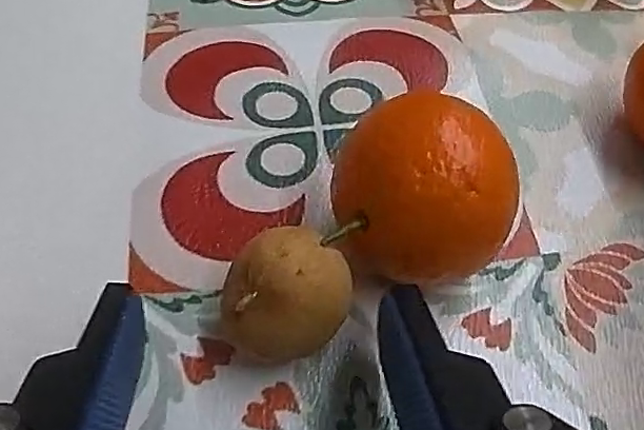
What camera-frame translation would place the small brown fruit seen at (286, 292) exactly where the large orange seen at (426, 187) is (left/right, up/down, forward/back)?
2.8 centimeters to the right / 2.0 centimeters up / 0.4 centimeters forward
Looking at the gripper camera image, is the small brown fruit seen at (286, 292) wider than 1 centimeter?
yep
